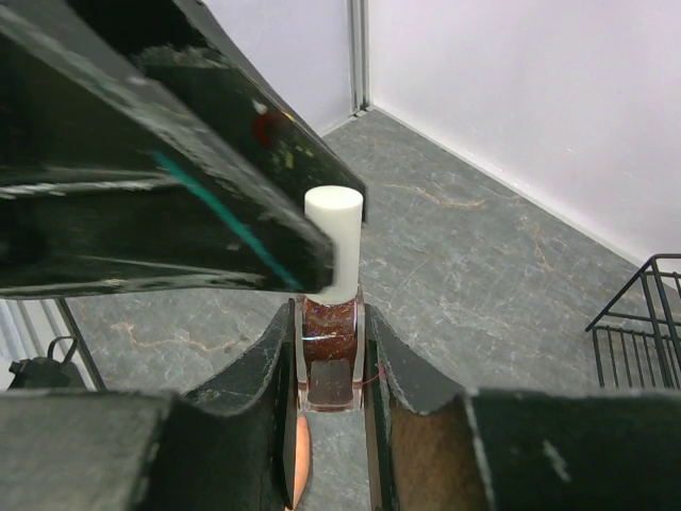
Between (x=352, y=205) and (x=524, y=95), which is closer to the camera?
(x=352, y=205)

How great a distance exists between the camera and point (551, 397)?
3.4 centimetres

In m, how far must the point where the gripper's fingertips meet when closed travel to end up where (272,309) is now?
0.487

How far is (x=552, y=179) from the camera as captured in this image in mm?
692

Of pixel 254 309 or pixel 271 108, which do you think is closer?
pixel 271 108

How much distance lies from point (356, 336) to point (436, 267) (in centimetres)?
55.1

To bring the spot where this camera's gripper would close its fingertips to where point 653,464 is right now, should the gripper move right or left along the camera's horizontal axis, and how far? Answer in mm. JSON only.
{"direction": "right", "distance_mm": 25}

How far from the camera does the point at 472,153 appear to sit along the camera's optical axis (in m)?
0.790

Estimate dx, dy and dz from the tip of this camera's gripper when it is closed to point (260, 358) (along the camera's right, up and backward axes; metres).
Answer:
(-0.017, -0.003, 0.051)

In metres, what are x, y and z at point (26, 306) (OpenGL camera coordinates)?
(-0.497, -0.079, -0.654)

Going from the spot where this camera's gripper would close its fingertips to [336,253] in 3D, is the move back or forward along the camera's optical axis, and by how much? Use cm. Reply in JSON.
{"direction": "back", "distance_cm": 4.1}

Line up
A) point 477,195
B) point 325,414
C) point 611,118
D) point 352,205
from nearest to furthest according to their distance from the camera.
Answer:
point 352,205, point 325,414, point 611,118, point 477,195

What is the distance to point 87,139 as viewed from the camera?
3.14 inches

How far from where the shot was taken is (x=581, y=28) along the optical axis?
1.764ft

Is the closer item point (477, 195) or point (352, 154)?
point (477, 195)

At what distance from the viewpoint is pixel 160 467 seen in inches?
1.39

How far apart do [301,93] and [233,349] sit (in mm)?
543

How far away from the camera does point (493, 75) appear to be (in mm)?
674

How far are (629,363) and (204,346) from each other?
570mm

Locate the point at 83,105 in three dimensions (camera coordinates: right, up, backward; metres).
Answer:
(-0.047, 0.028, -0.076)

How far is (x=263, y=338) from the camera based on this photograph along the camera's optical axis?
114 mm

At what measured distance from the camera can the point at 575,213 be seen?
684 millimetres

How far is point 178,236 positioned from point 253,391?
0.125 feet

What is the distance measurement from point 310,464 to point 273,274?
0.450m

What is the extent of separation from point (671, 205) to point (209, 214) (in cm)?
68.6

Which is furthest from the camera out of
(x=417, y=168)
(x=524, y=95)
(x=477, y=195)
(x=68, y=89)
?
(x=417, y=168)

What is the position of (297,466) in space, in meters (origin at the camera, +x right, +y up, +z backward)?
(-0.046, -0.236, -0.464)
